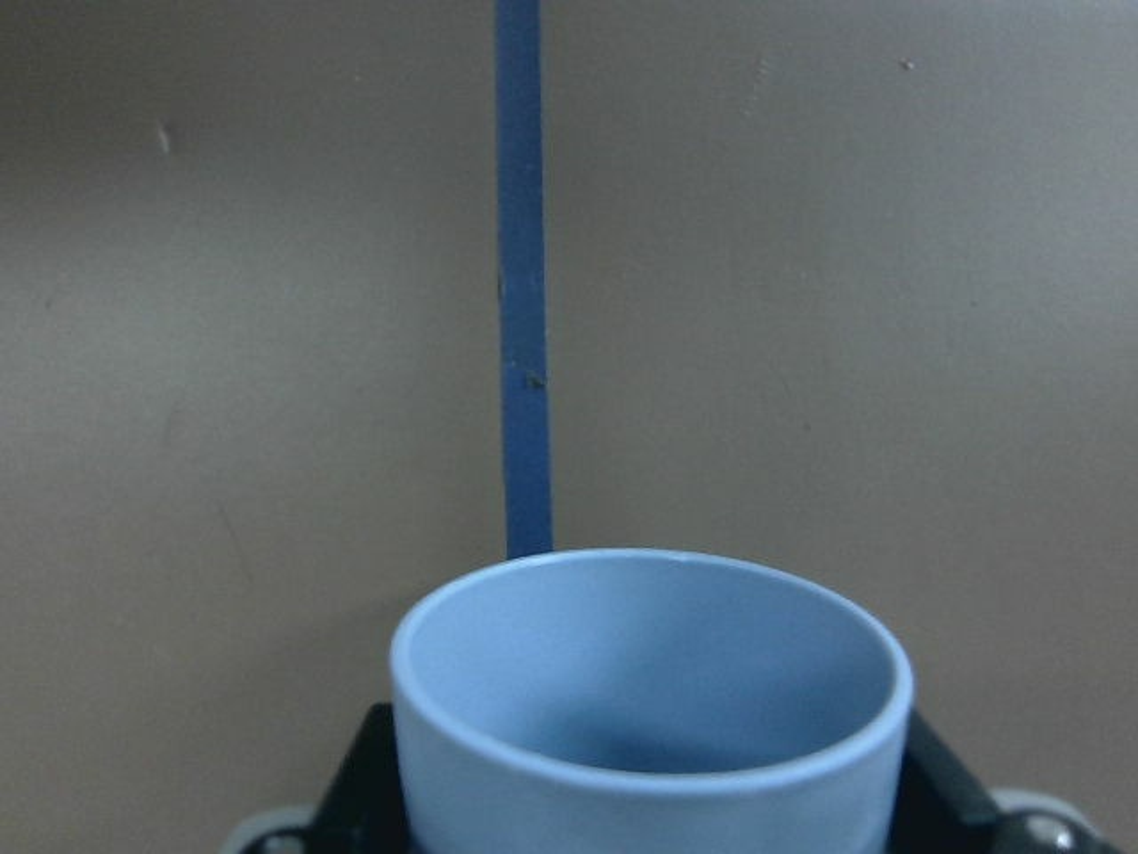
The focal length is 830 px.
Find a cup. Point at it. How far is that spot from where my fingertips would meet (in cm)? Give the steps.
Where the fingertips would meet: at (634, 727), depth ≈ 16.0 cm
Cup: at (601, 701), depth ≈ 16.4 cm
Ahead = object depth - fingertip depth = 16.4 - 16.0 = 0.4 cm
Right of the fingertips ≈ -0.6 cm
Down from the fingertips ≈ -0.4 cm
Distance = sqrt(ahead^2 + right^2 + down^2) = sqrt(0.4^2 + (-0.6)^2 + (-0.4)^2) = 0.8 cm
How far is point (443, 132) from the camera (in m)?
0.180
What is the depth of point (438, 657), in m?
0.155
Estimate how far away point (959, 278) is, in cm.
19.5
